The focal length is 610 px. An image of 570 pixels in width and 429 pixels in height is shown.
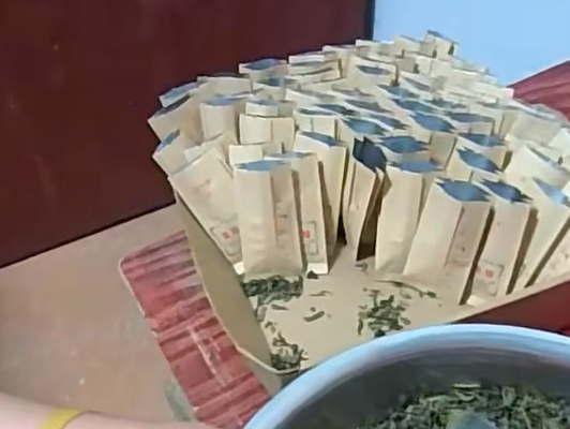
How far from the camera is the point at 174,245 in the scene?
589 millimetres

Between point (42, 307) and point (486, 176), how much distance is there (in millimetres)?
1032

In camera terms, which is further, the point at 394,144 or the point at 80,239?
the point at 80,239

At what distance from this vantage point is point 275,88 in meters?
0.577

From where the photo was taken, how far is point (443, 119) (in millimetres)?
535

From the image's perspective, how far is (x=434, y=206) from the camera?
0.472 meters

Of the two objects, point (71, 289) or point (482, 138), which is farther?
point (71, 289)

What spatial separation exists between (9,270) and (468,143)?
1.030 meters

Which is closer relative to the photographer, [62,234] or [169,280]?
[169,280]

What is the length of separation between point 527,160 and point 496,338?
181 mm

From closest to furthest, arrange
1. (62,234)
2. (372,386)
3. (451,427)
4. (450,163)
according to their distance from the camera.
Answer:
(451,427), (372,386), (450,163), (62,234)

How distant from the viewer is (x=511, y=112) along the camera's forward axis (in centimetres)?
54.3

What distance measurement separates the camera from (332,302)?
52.9 centimetres

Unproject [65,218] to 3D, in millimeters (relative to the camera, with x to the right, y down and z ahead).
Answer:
(-423, 7, 1178)

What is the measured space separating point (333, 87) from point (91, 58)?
2.201 feet

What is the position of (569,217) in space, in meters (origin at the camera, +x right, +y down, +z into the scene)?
(0.216, 0.002, 0.463)

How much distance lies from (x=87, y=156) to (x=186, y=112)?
65.3 cm

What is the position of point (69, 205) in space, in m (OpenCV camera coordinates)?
(-0.412, -0.017, 1.163)

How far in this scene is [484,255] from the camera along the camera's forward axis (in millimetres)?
485

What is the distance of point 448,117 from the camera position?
53.8 centimetres

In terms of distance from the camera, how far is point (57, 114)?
1100 millimetres

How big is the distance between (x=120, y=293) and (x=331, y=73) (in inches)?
32.45

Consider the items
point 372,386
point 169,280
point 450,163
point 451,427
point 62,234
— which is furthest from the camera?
point 62,234
